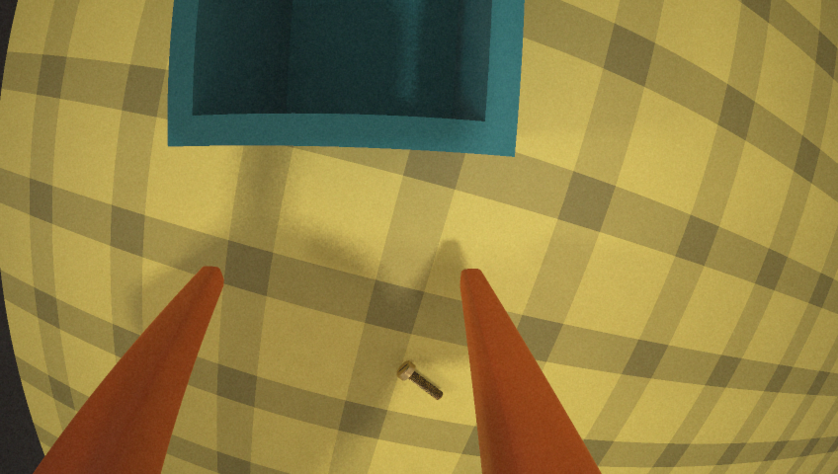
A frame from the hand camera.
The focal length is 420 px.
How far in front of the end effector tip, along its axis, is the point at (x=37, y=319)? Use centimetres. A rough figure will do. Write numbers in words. one centimetre
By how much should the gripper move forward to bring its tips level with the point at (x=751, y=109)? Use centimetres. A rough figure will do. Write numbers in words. four centimetres
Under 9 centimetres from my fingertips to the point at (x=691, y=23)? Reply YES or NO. NO
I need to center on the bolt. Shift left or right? right
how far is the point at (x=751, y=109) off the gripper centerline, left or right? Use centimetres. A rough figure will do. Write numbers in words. right sixteen centimetres
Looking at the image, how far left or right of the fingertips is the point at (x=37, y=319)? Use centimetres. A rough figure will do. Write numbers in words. left seventeen centimetres
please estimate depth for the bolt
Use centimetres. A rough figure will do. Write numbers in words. fifteen centimetres
